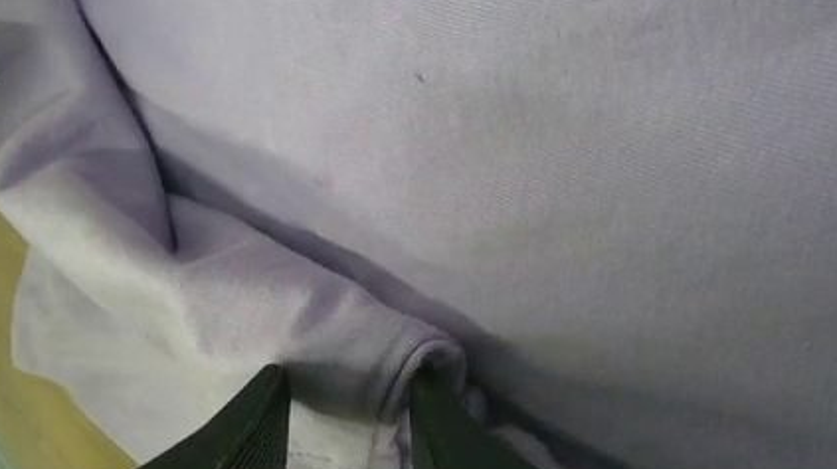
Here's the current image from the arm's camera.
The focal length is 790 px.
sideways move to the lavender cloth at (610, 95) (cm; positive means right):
+4
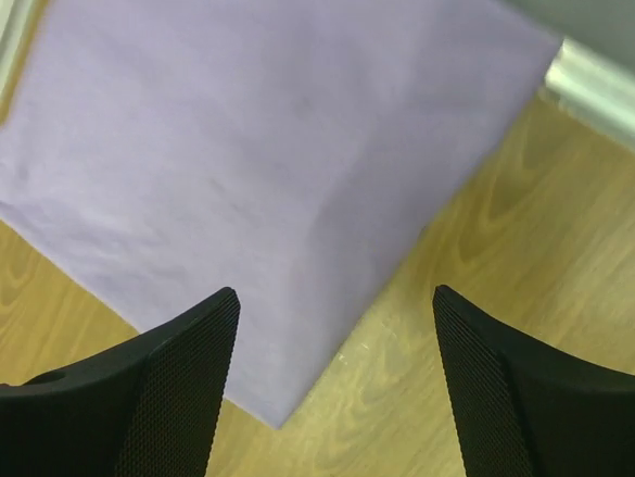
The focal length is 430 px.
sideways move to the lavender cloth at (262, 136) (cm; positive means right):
-4
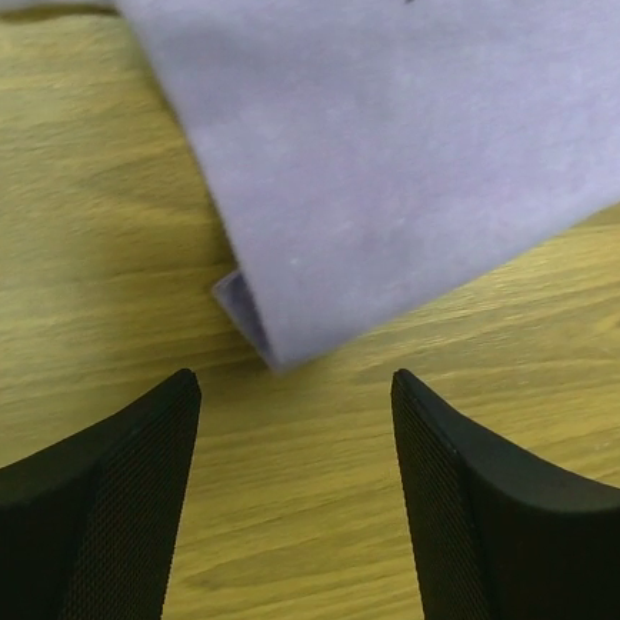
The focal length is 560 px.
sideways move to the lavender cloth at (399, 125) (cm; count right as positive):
+3
